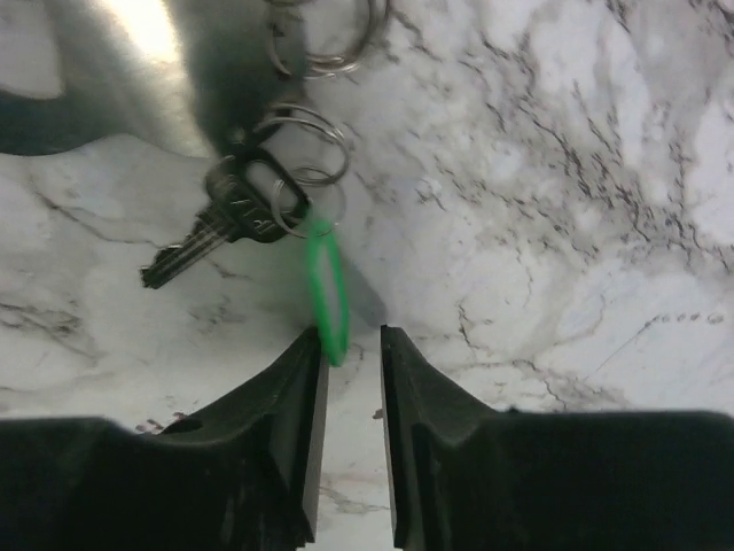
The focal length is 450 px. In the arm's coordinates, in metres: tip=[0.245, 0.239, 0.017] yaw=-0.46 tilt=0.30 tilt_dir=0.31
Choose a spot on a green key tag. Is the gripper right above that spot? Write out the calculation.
Green key tag: at (327, 286)
Going straight down, the gripper lands at: (351, 333)
Error right in the image ≈ -0.007 m
Error up in the image ≈ 0.025 m
Image right, in the arm's axes = (cos(yaw), sin(yaw)) = (cos(-0.46), sin(-0.46)) = (0.896, -0.444)
Image up, in the arm's axes = (-sin(yaw), cos(yaw)) = (0.444, 0.896)
Move = error right × image right + error up × image up = -0.007 × (0.896, -0.444) + 0.025 × (0.444, 0.896) = (0.005, 0.026) m
Target = tip + move = (0.245, 0.239) + (0.005, 0.026) = (0.250, 0.265) m
Length of the move = √(0.005² + 0.026²) = 0.026 m
Lined up (within 0.02 m)? 0.026 ≥ 0.02, so no
